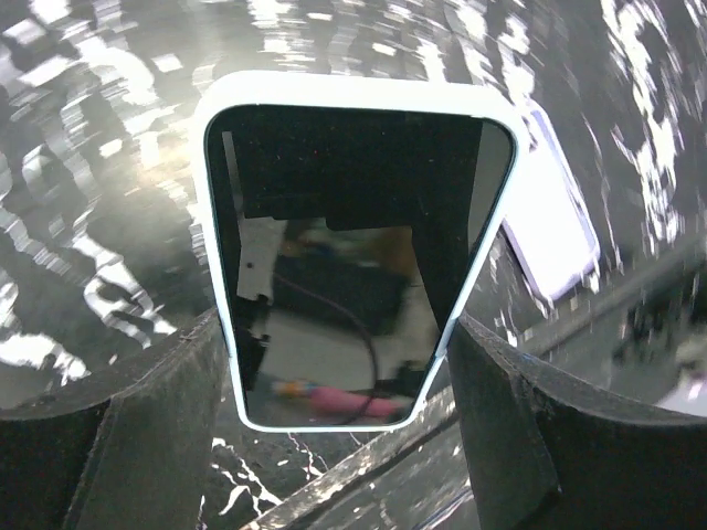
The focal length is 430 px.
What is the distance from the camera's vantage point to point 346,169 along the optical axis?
97mm

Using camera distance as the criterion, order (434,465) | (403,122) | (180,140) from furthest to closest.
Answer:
(434,465), (180,140), (403,122)

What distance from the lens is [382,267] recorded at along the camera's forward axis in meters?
0.12

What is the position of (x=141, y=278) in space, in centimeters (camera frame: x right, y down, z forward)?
(-12.1, 0.6, 25.7)

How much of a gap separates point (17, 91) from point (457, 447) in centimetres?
38.7

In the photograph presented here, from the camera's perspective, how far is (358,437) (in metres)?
0.32

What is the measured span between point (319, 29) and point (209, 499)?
31.9 cm

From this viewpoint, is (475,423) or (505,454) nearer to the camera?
(505,454)

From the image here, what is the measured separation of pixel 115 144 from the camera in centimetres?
24.5

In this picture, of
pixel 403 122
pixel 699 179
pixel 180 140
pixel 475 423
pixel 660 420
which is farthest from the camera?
pixel 699 179

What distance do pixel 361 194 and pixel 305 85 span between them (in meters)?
0.03

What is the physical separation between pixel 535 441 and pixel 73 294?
0.25 m

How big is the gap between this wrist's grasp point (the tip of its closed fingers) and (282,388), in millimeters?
39

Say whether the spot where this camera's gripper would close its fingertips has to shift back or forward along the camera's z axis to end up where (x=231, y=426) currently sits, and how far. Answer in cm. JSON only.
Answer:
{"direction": "forward", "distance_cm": 13.6}

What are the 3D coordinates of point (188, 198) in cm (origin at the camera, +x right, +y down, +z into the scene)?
(-9.5, -4.3, 26.2)

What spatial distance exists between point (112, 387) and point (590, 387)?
0.308 ft

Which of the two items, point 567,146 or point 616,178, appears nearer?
point 567,146

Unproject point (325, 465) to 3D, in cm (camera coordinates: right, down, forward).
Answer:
(-1.5, 14.3, 31.4)

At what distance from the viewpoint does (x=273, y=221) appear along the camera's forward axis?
10.8 centimetres

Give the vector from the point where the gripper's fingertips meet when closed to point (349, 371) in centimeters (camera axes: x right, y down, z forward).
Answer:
(0.3, 1.9, 0.9)

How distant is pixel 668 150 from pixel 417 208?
44.5 cm

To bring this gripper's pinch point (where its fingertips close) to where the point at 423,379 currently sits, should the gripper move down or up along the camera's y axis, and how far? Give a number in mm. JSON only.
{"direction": "down", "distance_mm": 23}

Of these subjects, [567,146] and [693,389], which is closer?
[567,146]

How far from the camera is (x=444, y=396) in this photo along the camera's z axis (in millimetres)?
353

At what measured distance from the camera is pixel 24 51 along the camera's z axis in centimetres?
22.6

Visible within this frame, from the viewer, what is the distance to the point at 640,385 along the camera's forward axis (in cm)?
43.6

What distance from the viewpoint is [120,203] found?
0.25 meters
